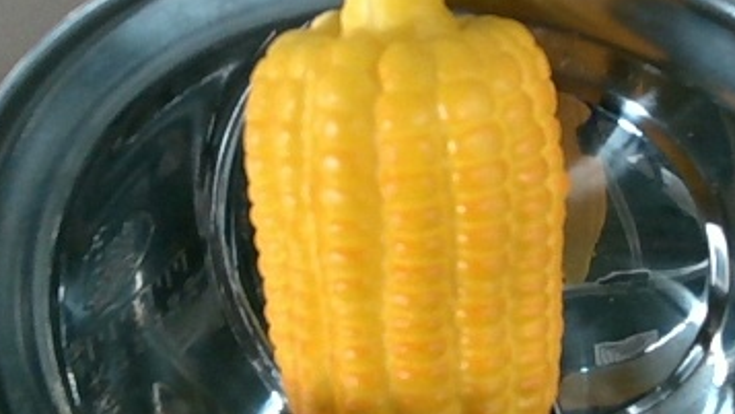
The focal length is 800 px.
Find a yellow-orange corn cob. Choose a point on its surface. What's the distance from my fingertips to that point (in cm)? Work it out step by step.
Where the fingertips would meet: pixel (432, 413), depth ≈ 16.4 cm
Yellow-orange corn cob: pixel (408, 305), depth ≈ 11.8 cm
Forward = object depth - fingertip depth = 11.8 - 16.4 = -4.6 cm
Right of the fingertips ≈ 0.0 cm
Down from the fingertips ≈ -3.3 cm
Distance = sqrt(forward^2 + right^2 + down^2) = sqrt((-4.6)^2 + 0.0^2 + (-3.3)^2) = 5.7 cm
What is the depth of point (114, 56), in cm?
14.6
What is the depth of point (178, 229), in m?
0.20
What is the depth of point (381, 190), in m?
0.12
